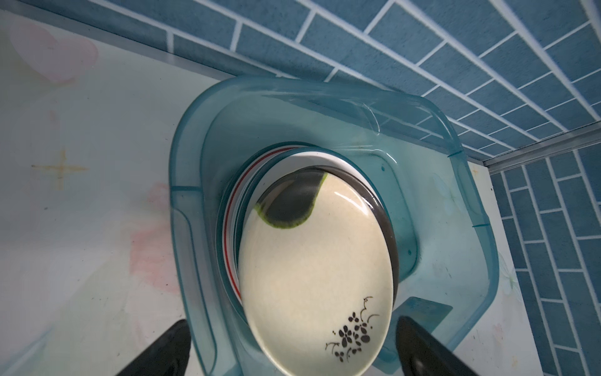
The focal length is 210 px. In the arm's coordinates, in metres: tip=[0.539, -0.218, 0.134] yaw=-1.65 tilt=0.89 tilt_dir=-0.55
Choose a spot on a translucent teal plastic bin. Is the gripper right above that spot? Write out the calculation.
Translucent teal plastic bin: pixel (395, 127)
Going straight down, the gripper lands at: (250, 303)
Gap right in the picture ≈ 0.245 m
Gap up in the picture ≈ 0.231 m
Picture right, in the arm's axes = (cos(yaw), sin(yaw)) = (cos(-1.65), sin(-1.65)) = (-0.079, -0.997)
Picture up, in the arm's axes = (-sin(yaw), cos(yaw)) = (0.997, -0.079)
Move = gap right × picture right + gap up × picture up = 0.245 × (-0.079, -0.997) + 0.231 × (0.997, -0.079) = (0.211, -0.263) m
New position = tip + move = (0.539, -0.218) + (0.211, -0.263) = (0.750, -0.481) m
Distance to move = √(0.211² + (-0.263)²) = 0.337 m
Lined up (within 0.02 m)? 0.337 ≥ 0.02, so no
